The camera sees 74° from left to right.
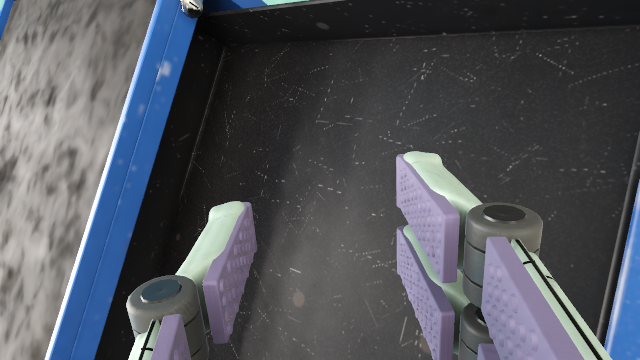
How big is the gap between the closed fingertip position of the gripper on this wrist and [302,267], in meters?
0.235

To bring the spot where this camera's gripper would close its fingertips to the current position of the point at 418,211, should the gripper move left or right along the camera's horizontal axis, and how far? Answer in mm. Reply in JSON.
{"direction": "right", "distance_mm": 24}

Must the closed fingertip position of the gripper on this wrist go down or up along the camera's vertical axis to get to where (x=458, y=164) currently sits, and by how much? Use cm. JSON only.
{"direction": "up", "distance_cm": 3.1}

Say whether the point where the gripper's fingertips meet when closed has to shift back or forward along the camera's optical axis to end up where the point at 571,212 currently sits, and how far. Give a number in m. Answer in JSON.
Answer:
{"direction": "forward", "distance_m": 0.124}

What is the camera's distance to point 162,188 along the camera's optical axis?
1.504ft

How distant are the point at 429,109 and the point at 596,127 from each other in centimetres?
10.9

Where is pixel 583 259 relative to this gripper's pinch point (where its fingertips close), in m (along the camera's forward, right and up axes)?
(0.115, 0.150, -0.026)

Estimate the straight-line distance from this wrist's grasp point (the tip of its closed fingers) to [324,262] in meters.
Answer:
0.222

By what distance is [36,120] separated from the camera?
484 millimetres

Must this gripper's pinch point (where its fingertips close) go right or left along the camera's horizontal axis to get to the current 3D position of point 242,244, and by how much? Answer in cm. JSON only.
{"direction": "left", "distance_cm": 2.5}

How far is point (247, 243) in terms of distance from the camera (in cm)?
13.2

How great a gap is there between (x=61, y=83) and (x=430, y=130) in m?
0.402

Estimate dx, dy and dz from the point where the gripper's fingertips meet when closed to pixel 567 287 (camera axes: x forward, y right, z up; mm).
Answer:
(117, 141, -42)

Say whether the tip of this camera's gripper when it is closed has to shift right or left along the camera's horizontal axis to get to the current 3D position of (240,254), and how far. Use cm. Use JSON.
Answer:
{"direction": "left", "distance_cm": 2.5}

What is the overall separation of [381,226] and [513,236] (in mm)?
242

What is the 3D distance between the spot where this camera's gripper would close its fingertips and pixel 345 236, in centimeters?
21.3

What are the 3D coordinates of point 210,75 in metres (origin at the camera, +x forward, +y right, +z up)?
(0.483, -0.125, 0.119)

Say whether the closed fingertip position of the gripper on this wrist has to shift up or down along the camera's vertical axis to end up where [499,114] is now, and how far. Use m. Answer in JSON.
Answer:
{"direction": "up", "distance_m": 0.065}

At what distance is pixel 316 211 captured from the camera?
0.362 meters

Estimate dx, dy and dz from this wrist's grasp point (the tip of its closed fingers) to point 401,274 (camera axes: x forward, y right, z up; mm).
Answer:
(18, 26, -13)
